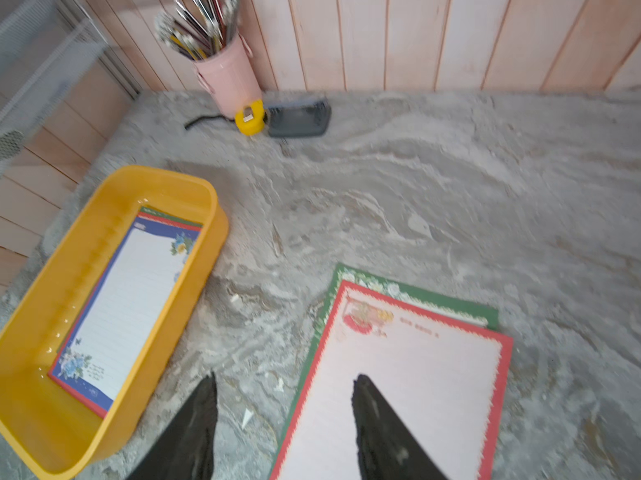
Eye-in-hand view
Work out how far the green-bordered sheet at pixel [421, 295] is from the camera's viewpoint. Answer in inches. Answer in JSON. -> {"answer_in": 12.8}
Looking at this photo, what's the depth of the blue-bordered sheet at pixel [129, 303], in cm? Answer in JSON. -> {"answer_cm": 38.6}
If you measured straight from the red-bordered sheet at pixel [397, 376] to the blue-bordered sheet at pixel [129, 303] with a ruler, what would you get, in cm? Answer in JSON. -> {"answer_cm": 37.9}
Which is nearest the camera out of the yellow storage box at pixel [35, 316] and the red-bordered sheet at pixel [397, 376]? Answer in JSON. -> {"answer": "red-bordered sheet"}
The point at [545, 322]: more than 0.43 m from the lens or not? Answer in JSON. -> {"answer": false}
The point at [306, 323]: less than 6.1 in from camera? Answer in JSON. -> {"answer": false}
